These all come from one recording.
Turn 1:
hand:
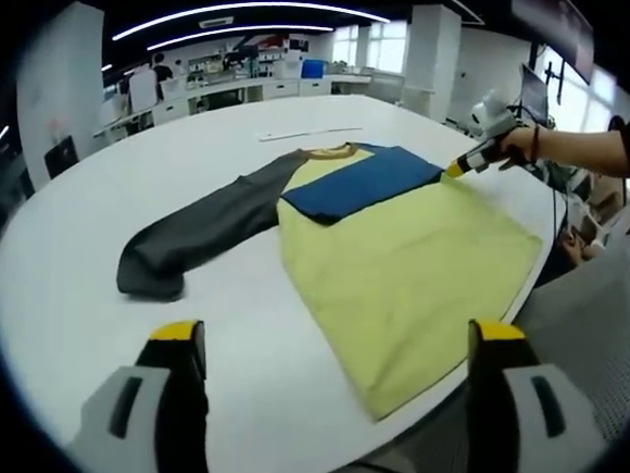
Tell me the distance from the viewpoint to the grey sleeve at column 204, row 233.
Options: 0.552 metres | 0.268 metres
0.268 metres
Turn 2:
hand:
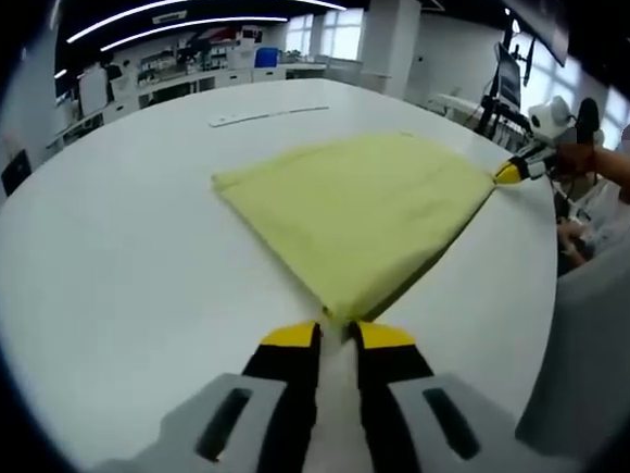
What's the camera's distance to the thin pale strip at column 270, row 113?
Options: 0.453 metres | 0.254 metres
0.453 metres
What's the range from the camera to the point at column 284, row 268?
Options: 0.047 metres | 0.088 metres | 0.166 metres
0.166 metres
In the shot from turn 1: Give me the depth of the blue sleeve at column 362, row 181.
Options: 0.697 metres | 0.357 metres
0.357 metres
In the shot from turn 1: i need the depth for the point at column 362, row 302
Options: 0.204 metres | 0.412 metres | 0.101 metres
0.204 metres
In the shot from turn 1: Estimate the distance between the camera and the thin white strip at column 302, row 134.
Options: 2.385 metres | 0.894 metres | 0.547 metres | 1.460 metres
0.547 metres
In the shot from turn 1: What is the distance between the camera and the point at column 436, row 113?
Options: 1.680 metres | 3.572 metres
3.572 metres
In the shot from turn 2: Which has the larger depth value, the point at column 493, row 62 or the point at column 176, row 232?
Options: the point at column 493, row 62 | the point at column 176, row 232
the point at column 493, row 62
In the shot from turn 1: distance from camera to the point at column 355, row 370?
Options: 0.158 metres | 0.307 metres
0.158 metres
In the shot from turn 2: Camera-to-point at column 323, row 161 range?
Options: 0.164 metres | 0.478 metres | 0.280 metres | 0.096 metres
0.280 metres
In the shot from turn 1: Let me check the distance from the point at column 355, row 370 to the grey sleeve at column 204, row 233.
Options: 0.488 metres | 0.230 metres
0.230 metres
